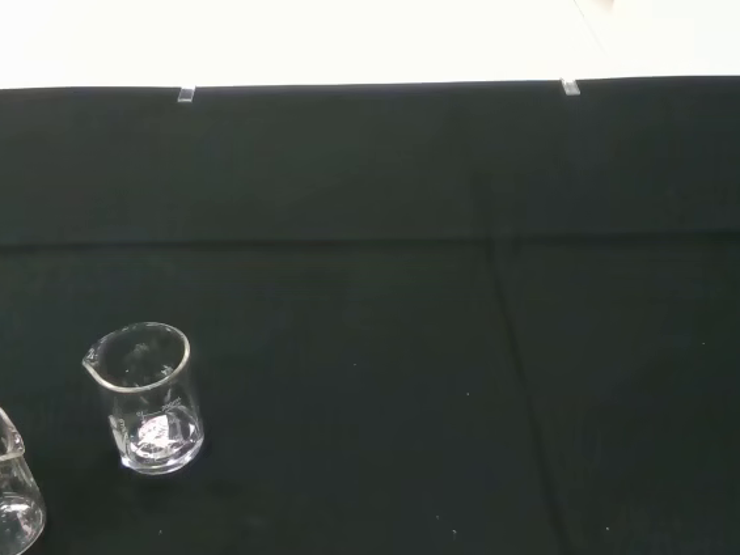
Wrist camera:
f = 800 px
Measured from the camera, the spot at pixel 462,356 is 69.2 cm away.
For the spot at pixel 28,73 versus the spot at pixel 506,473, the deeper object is the spot at pixel 28,73.
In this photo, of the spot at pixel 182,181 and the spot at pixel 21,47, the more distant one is the spot at pixel 21,47.
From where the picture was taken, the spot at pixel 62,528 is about 55.8 cm away.
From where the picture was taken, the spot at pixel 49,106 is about 101.2 cm away.
